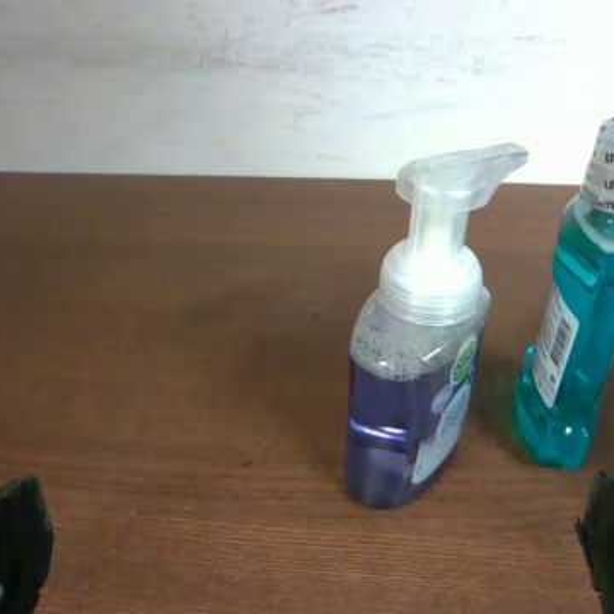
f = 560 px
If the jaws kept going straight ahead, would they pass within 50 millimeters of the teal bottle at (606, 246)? Nope.
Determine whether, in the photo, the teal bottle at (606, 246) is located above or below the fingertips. Above.
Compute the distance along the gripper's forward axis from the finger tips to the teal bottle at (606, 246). Approximately 0.148 meters.
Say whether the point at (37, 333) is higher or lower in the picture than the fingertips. Higher.
